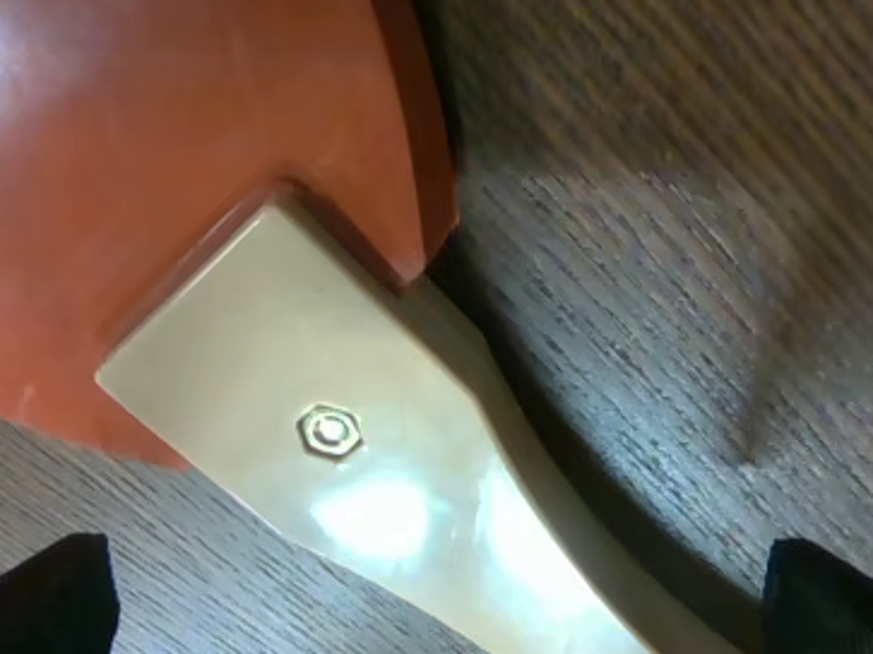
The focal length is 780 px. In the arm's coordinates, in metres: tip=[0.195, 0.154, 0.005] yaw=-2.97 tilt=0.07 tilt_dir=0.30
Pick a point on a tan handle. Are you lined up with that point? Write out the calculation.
Tan handle: at (376, 474)
Going straight down, the gripper lands at: (439, 538)
Error right in the image ~ -0.008 m
Error up in the image ~ 0.009 m
Image right, in the arm's axes = (cos(yaw), sin(yaw)) = (cos(-2.97), sin(-2.97)) = (-0.985, -0.171)
Image up, in the arm's axes = (-sin(yaw), cos(yaw)) = (0.171, -0.985)
Move = error right * image right + error up * image up = -0.008 * (-0.985, -0.171) + 0.009 * (0.171, -0.985) = (0.009, -0.007) m
New position = tip + move = (0.195, 0.154) + (0.009, -0.007) = (0.204, 0.147) m
Length of the move = sqrt(0.009**2 + (-0.007)**2) = 0.011 m
Lined up (within 0.02 m)? 0.011 < 0.02, so yes
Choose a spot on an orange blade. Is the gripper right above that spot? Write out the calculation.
Orange blade: at (63, 111)
Going straight down, the gripper lands at: (439, 538)
Error right in the image ~ -0.039 m
Error up in the image ~ 0.050 m
Image right, in the arm's axes = (cos(yaw), sin(yaw)) = (cos(-2.97), sin(-2.97)) = (-0.985, -0.171)
Image up, in the arm's axes = (-sin(yaw), cos(yaw)) = (0.171, -0.985)
Move = error right * image right + error up * image up = -0.039 * (-0.985, -0.171) + 0.050 * (0.171, -0.985) = (0.047, -0.043) m
New position = tip + move = (0.195, 0.154) + (0.047, -0.043) = (0.242, 0.111) m
Length of the move = sqrt(0.047**2 + (-0.043)**2) = 0.064 m
Lined up (within 0.02 m)? 0.064 >= 0.02, so no
